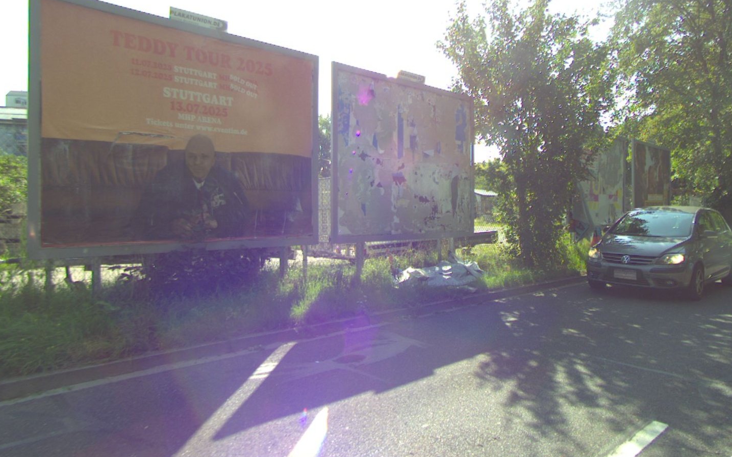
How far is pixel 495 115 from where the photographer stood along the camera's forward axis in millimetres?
10860

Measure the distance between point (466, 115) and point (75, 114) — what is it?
7196 mm

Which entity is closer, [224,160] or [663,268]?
[224,160]

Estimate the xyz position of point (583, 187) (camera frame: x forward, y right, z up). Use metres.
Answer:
(13.59, 5.70, 1.06)

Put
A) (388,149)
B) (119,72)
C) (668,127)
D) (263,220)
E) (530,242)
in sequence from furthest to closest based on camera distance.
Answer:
(668,127), (530,242), (388,149), (263,220), (119,72)

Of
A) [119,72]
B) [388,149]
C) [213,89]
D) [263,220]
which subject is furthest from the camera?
[388,149]

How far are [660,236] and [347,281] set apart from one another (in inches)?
222

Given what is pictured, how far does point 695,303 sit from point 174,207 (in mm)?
7897

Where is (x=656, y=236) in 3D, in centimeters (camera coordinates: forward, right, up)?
(920, 510, -13)

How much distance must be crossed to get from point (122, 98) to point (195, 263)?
207cm

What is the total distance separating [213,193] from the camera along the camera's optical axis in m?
6.38

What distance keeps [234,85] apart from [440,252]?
16.4ft

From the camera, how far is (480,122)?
12.5 meters

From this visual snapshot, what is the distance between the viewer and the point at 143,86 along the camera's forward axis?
5782 mm

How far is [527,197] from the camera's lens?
11335mm

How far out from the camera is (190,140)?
6208 mm

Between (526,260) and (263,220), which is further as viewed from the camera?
(526,260)

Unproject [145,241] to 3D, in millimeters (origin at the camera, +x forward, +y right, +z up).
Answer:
(5879, -2613, -153)

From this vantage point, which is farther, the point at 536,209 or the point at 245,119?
the point at 536,209

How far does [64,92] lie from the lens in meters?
5.24

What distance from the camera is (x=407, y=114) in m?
8.94

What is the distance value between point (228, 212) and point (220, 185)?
37cm

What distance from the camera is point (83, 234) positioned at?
5.39m
